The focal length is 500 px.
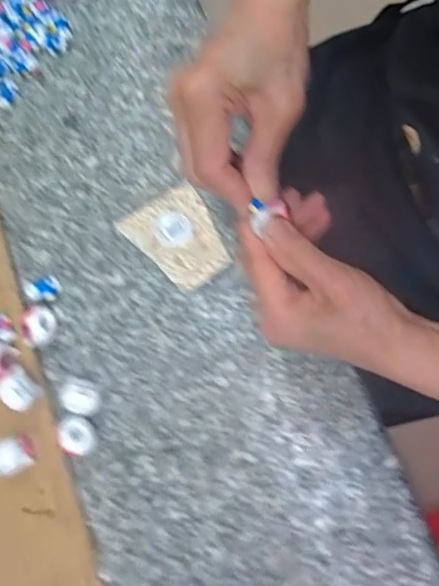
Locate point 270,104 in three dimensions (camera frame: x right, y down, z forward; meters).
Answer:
(0.027, -0.100, 0.254)

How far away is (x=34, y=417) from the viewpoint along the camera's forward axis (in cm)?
37.2

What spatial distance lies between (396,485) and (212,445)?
0.124 meters

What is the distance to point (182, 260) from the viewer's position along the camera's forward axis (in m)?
0.365

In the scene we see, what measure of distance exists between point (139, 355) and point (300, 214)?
0.156 m

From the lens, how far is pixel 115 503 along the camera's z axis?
1.187ft

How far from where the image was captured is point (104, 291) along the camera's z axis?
380 millimetres

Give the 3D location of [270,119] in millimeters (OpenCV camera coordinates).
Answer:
(28, -94, 258)

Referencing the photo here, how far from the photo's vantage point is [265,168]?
10.69 inches

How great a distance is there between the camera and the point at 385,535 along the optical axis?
1.104 feet

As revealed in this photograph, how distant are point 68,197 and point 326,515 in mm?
291

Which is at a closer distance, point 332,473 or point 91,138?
point 332,473

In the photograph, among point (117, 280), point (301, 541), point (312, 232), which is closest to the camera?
point (312, 232)

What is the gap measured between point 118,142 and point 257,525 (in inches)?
11.47

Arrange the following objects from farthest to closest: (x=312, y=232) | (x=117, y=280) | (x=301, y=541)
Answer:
(x=117, y=280) > (x=301, y=541) > (x=312, y=232)

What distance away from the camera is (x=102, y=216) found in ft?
1.259

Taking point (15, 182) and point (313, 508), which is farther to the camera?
point (15, 182)

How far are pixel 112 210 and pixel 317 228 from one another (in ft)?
0.539

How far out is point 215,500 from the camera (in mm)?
355

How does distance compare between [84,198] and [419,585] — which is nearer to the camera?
[419,585]

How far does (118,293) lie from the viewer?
37.7 cm

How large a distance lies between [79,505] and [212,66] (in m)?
0.296

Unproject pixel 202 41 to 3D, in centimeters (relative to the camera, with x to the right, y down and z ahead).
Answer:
(-1.4, -20.7, 38.9)
